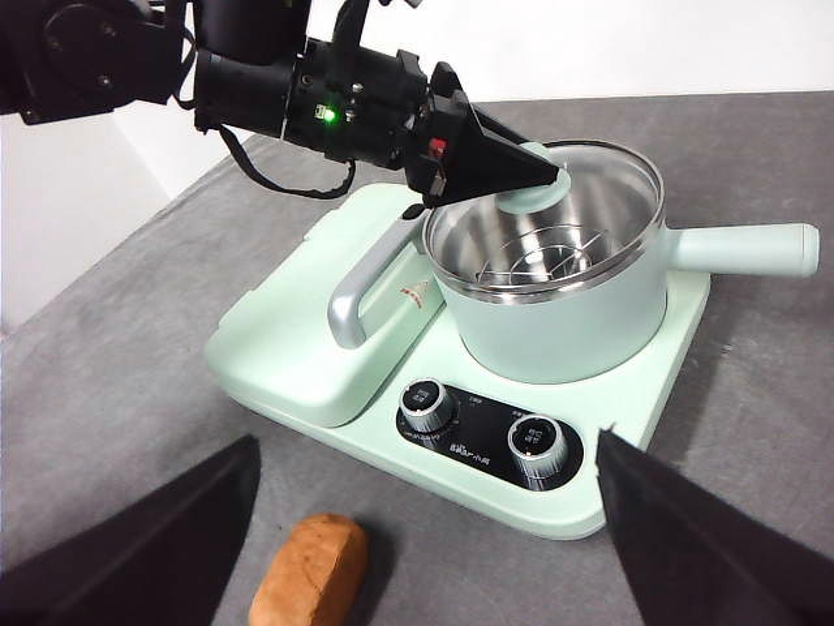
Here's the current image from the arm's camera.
**Question:** Which lateral side of the orange-brown potato, as seen in the photo, are the fingertips on?
**Answer:** right

**Question:** If the orange-brown potato were slid to the small steamer, which way would it move in the image, down or up?
**Answer:** up

**Question:** Assume the gripper stays where it is. Does the small steamer need to move right to align with it?
**Answer:** no

